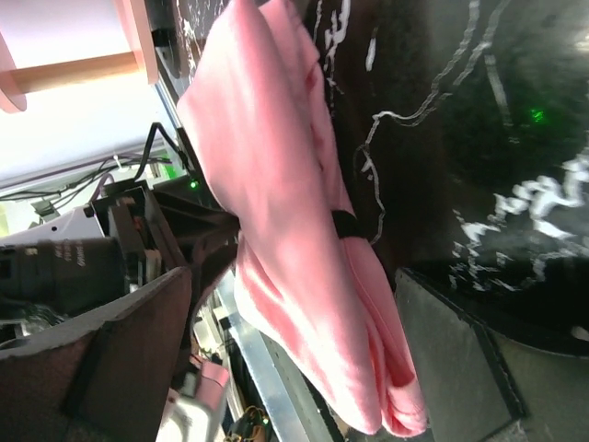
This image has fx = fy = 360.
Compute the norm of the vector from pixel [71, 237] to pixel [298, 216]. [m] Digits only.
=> 0.365
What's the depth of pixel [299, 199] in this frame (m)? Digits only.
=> 0.150
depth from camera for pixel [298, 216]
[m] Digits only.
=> 0.153
